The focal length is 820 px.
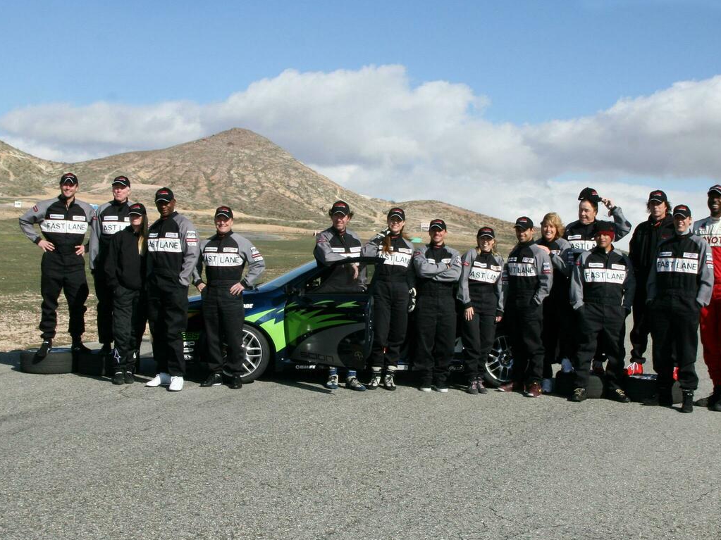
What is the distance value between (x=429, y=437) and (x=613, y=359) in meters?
2.72

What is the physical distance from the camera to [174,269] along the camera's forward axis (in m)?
8.31

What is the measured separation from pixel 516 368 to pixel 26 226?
5.62 meters

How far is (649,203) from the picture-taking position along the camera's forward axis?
8666mm

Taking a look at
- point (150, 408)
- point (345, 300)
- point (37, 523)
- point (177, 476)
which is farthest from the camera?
point (345, 300)

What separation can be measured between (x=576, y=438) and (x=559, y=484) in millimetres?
1335

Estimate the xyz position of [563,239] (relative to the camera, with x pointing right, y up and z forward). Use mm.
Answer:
(2231, 332, 8940)

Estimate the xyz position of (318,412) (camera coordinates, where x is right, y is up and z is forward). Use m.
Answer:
(-0.36, -1.24, 7.10)

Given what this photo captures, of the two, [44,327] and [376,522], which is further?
[44,327]

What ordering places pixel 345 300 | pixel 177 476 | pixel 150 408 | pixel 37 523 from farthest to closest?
pixel 345 300
pixel 150 408
pixel 177 476
pixel 37 523

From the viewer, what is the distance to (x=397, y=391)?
327 inches

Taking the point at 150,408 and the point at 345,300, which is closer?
the point at 150,408

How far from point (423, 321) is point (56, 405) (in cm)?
351

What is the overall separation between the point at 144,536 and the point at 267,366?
4.42m

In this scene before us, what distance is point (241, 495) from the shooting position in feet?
15.7

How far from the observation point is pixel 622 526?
445 cm

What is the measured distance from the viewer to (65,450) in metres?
5.70

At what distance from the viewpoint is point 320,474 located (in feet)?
17.2

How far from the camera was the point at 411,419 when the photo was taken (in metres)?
6.94

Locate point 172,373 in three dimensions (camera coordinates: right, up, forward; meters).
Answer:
(-1.87, -1.03, 8.22)

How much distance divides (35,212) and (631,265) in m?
6.42

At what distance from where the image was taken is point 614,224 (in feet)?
28.8

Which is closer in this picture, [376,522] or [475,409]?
[376,522]
